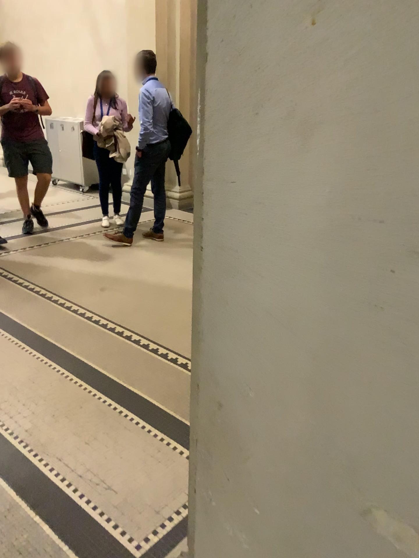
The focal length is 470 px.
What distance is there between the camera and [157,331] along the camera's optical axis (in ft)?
9.73

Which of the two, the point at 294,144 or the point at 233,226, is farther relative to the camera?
the point at 233,226

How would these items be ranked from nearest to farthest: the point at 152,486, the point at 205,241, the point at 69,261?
1. the point at 205,241
2. the point at 152,486
3. the point at 69,261

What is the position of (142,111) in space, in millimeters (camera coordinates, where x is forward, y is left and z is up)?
(4320, 634, 1538)

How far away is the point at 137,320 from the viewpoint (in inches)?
123

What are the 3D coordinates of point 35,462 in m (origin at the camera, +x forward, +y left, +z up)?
(1.92, 0.72, -0.76)

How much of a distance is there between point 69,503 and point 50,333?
140cm

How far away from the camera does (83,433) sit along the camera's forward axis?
209 cm

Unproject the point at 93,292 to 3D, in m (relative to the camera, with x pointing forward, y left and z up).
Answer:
(3.55, 0.88, -0.11)

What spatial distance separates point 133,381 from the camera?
247cm

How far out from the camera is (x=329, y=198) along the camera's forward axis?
0.54 metres

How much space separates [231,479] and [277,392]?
214 mm

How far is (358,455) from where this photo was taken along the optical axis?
603 millimetres

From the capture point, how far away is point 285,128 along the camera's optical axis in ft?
1.81

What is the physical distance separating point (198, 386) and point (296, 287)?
0.86 ft

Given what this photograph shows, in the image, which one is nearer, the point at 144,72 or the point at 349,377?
the point at 349,377

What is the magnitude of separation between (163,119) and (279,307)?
13.1 ft

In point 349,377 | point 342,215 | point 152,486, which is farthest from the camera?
point 152,486

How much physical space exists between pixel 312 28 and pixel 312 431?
0.50m

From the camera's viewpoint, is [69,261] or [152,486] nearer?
[152,486]

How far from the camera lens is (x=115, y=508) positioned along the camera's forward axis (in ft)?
5.63

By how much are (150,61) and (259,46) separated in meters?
4.05

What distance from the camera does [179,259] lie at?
14.0 ft
